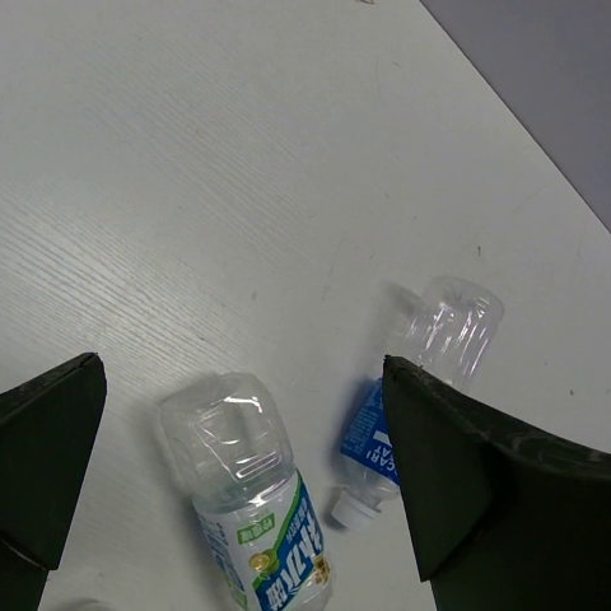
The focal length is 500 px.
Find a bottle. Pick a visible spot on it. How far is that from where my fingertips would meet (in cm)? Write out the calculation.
Where the fingertips would meet: pixel (241, 366), depth ≈ 14.9 cm
Bottle: pixel (227, 439), depth ≈ 29.2 cm
Forward = object depth - fingertip depth = 29.2 - 14.9 = 14.3 cm
Right of the fingertips ≈ -1.3 cm
Down from the fingertips ≈ 5.9 cm
Distance = √(forward² + right² + down²) = √(14.3² + (-1.3)² + 5.9²) = 15.5 cm
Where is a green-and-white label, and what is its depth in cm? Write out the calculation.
Location: (266, 546)
Opposite edges: (221, 569), (319, 530)
Size in the image = √((319 - 221)² + (569 - 530)²) = 105 px
Physical size ≈ 6.5 cm
Depth = focal length × physical size / size in the image = 500 × 6.5 / 105 = 31.0 cm
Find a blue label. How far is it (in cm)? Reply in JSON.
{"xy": [365, 444], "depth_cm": 36.8}
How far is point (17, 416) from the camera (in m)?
0.097
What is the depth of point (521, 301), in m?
0.521
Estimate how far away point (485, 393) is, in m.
0.481
